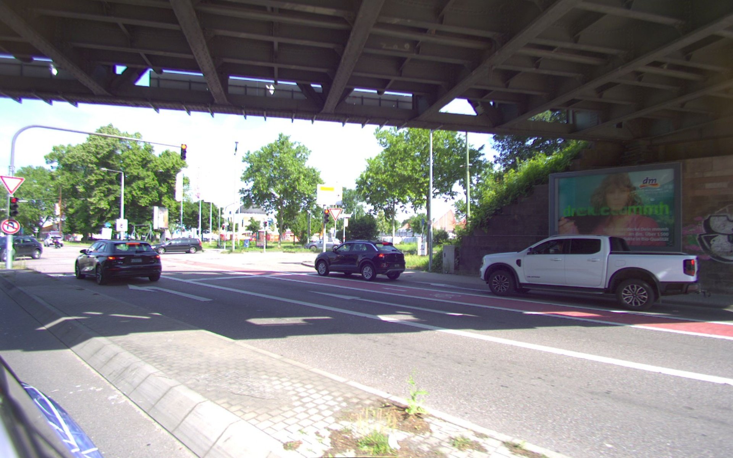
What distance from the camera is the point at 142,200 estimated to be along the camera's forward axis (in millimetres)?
69969

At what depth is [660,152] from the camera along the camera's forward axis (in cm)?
1382

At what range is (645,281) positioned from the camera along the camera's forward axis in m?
8.97

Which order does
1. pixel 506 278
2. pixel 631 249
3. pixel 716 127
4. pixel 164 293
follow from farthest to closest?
1. pixel 716 127
2. pixel 506 278
3. pixel 164 293
4. pixel 631 249

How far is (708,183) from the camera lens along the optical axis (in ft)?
38.5

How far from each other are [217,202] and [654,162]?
2466 inches

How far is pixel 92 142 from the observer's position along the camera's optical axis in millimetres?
68855

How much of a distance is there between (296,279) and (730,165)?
569 inches

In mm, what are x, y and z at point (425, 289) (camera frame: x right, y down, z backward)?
(2117, 1938, -12367)

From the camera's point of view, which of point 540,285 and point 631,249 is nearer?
point 631,249

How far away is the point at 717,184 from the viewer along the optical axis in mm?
11652

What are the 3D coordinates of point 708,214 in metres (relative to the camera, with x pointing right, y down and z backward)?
(10.77, -0.39, -11.79)

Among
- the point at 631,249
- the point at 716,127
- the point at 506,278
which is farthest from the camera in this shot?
the point at 716,127

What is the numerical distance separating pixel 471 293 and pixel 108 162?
3024 inches

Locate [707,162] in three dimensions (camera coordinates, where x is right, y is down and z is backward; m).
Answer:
(10.76, -1.97, -11.79)

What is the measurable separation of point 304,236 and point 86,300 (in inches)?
1886

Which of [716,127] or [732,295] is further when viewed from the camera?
[716,127]

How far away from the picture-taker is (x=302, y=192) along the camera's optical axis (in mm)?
43836

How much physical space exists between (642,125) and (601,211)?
3.46 metres

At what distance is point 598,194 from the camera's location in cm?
1351

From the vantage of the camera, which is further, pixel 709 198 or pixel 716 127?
pixel 716 127

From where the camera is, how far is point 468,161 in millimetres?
29466

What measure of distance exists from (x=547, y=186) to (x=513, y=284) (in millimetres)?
5750
